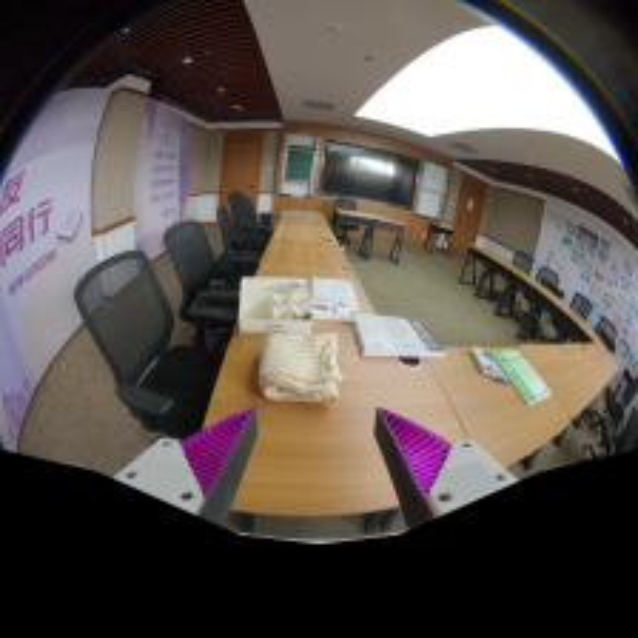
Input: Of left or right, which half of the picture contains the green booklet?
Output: right
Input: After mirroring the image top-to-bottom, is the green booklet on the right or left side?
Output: right
